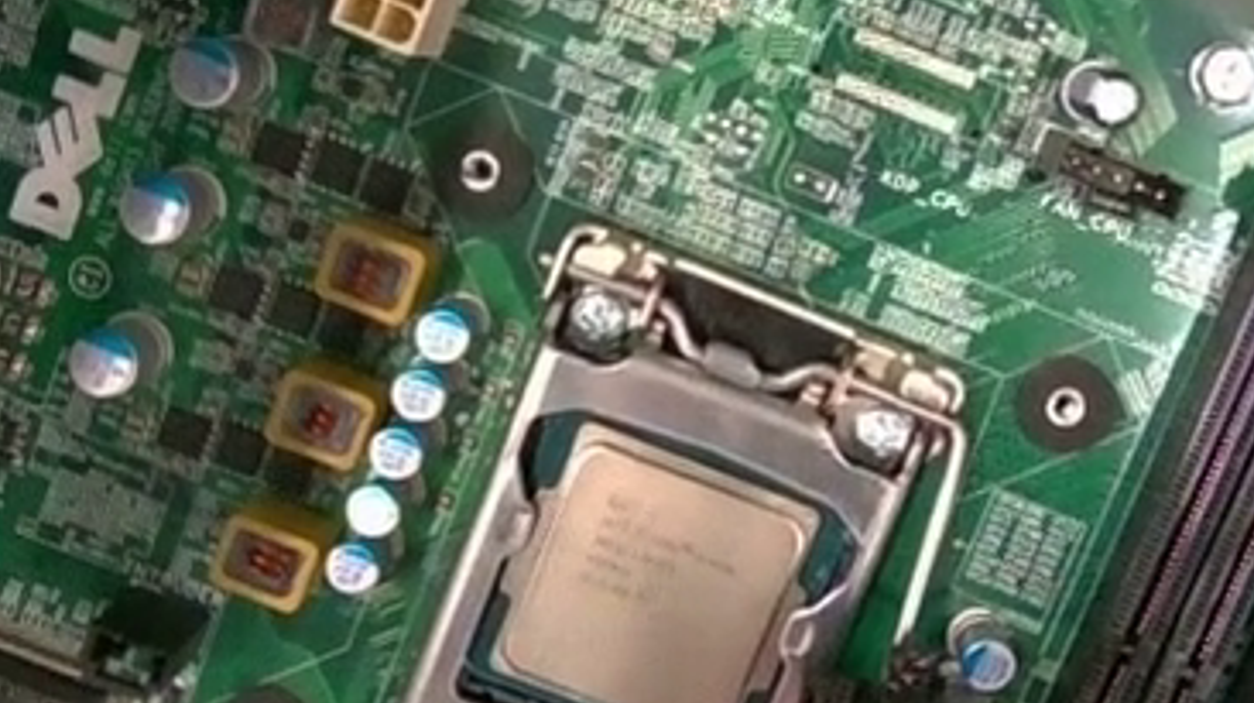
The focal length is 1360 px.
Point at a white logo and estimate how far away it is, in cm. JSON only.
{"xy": [70, 142], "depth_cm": 16.0}
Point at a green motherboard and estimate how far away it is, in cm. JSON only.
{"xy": [734, 49], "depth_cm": 16.0}
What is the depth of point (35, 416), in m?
0.163
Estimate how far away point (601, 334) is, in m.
0.161
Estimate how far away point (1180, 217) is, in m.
0.163
